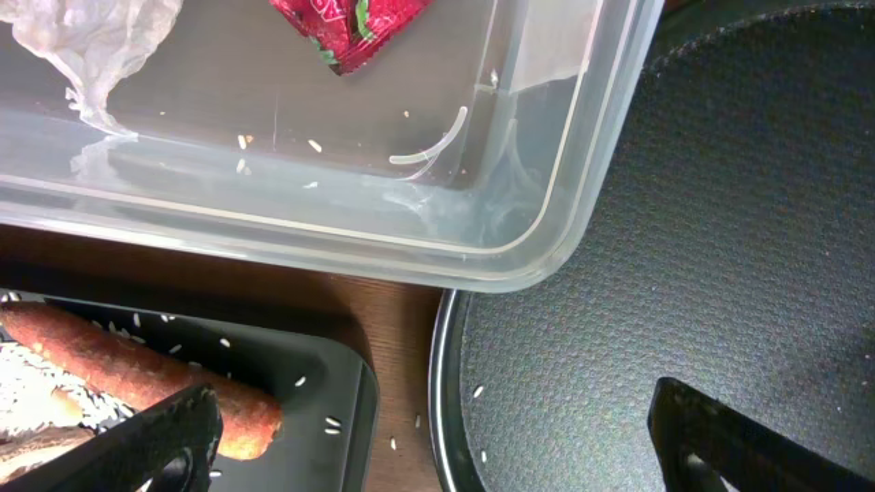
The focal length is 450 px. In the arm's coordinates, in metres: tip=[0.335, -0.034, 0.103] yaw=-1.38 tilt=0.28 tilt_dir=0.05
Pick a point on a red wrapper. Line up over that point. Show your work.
Red wrapper: pixel (350, 26)
Where the gripper would land: (426, 277)
Error right in the picture: about -0.029 m
Error up in the picture: about 0.100 m
Picture right, in the arm's axes = (cos(yaw), sin(yaw)) = (cos(-1.38), sin(-1.38)) = (0.190, -0.982)
Picture up, in the arm's axes = (-sin(yaw), cos(yaw)) = (0.982, 0.190)
Move = error right * picture right + error up * picture up = -0.029 * (0.190, -0.982) + 0.100 * (0.982, 0.190) = (0.093, 0.047) m
New position = tip + move = (0.335, -0.034) + (0.093, 0.047) = (0.428, 0.013) m
Length of the move = sqrt(0.093^2 + 0.047^2) = 0.104 m
Lined up before moving (within 0.02 m)? 0.104 >= 0.02, so no
